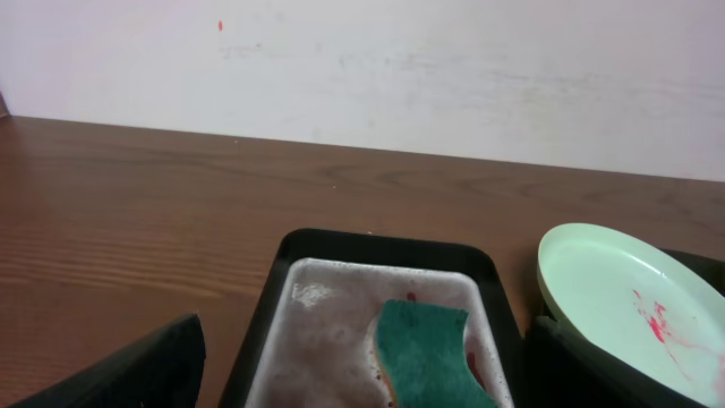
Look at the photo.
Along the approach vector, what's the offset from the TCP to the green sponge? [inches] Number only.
5.5
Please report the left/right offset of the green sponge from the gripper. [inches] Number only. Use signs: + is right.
1.7
